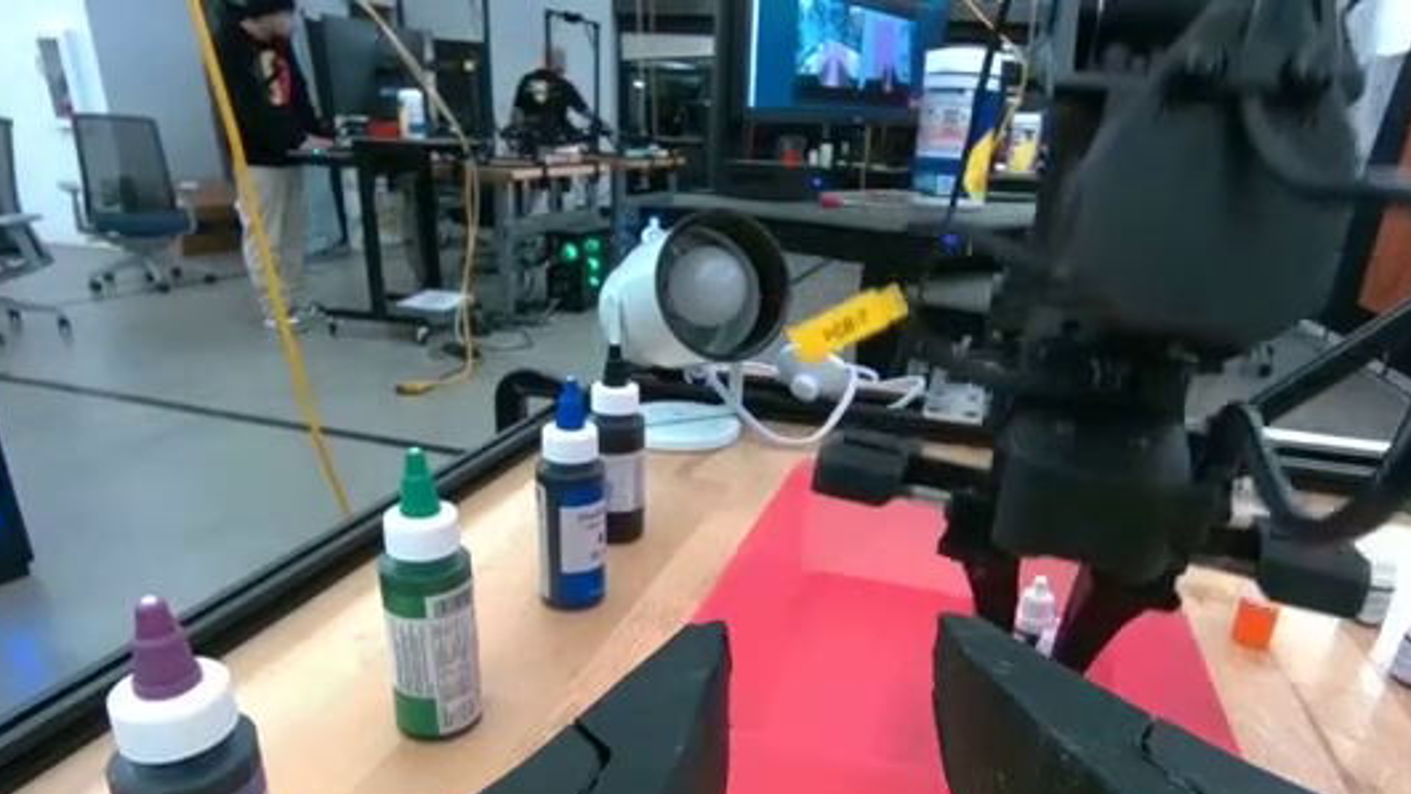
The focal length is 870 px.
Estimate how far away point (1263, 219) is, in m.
0.20
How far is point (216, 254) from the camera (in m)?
4.72
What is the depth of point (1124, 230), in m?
0.20
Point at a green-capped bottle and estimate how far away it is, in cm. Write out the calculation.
Position in the image: (427, 560)
Endpoints: (416, 448), (438, 735)
Apparent size = sqrt((438 - 416)^2 + (735 - 448)^2) = 288 px
True size ≈ 11.6 cm
Depth = focal length * true size / apparent size = 870 * 11.6 / 288 = 35.0 cm
